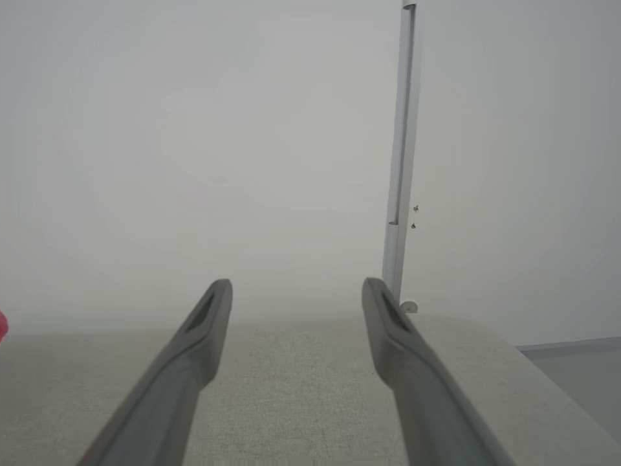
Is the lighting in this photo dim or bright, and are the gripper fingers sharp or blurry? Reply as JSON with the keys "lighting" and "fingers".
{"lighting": "dim", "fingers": "blurry"}
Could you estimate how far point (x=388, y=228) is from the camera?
25.7 inches.
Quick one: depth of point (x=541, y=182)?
27.7 inches.
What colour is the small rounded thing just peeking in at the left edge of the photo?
Pinkish red
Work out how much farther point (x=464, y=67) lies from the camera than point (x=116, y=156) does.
3.6 inches.
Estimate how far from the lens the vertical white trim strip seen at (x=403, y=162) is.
24.3 inches.
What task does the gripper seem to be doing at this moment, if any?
No clear task; gripper open and empty
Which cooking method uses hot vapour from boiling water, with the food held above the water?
Steaming
